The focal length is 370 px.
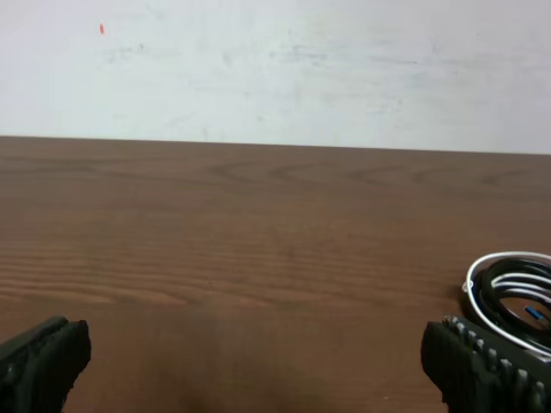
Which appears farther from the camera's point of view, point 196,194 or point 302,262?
point 196,194

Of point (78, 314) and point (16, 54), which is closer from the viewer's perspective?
point (78, 314)

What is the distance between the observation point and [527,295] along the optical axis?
0.333 metres

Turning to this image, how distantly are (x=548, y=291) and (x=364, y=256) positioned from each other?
156 millimetres

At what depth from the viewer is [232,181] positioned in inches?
19.70

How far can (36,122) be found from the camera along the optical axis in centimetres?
57.8

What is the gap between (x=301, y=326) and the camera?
30.5cm

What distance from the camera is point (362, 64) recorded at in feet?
1.837

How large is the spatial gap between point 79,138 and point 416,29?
1.772ft

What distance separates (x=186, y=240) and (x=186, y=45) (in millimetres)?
307

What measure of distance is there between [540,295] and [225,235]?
295 millimetres

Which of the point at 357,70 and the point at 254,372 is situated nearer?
the point at 254,372

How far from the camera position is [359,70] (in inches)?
22.24

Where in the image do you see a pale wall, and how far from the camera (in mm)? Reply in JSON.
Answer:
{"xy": [256, 69], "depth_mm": 555}

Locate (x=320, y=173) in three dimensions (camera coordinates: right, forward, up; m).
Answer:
(0.064, 0.538, 0.047)

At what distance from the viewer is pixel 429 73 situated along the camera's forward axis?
57.4cm

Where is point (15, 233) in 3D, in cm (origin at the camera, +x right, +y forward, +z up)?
(-27.2, 37.5, -2.8)

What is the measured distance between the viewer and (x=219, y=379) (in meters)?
0.260
